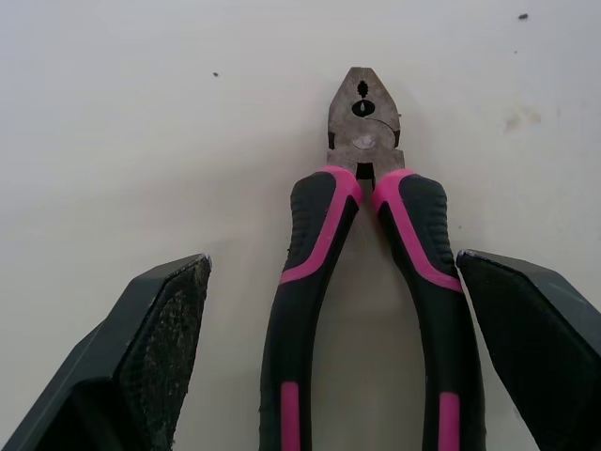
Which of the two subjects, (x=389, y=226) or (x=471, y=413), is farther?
(x=389, y=226)

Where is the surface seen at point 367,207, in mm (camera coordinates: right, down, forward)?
(23, -7, 135)

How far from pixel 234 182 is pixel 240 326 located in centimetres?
5.7

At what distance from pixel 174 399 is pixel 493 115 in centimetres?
14.9

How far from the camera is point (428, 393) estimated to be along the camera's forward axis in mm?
87

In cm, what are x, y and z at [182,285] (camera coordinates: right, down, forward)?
(-2.7, 1.3, 8.2)

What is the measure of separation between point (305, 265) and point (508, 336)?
5.1 centimetres

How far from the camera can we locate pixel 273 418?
0.084 meters

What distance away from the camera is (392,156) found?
0.126 meters

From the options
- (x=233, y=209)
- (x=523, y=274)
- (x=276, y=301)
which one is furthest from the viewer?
(x=233, y=209)

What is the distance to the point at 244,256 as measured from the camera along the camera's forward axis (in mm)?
119

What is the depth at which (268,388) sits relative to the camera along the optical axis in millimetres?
87

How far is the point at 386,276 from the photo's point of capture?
0.119 metres

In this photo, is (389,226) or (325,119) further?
(325,119)

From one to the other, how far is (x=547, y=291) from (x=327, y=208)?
60 mm

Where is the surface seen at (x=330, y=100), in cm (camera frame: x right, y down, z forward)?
(1.1, -5.4, 15.9)

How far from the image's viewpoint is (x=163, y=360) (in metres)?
0.069

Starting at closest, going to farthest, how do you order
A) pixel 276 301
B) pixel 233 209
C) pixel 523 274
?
pixel 523 274 < pixel 276 301 < pixel 233 209

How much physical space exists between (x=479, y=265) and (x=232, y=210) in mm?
81

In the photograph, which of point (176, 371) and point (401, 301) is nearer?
point (176, 371)

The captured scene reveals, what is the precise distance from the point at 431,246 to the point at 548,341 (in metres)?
0.041

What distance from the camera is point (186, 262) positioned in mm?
91

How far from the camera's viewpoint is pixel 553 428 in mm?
64
